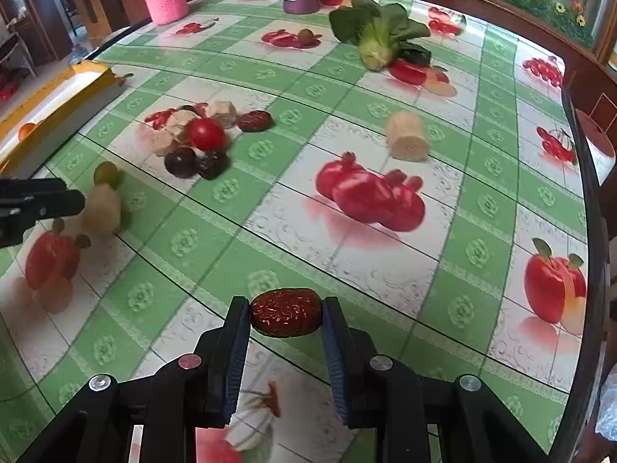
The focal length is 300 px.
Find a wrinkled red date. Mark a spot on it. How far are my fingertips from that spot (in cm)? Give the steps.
Where the fingertips would meet: pixel (283, 310), depth ≈ 12.9 cm
Wrinkled red date: pixel (287, 307), depth ≈ 11.1 cm
Ahead = object depth - fingertip depth = 11.1 - 12.9 = -1.8 cm
Right of the fingertips ≈ 0.1 cm
Down from the fingertips ≈ -0.6 cm
Distance = sqrt(ahead^2 + right^2 + down^2) = sqrt((-1.8)^2 + 0.1^2 + (-0.6)^2) = 1.9 cm
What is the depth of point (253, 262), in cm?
20.0
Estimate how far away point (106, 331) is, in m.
0.179
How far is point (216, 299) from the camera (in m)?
0.188
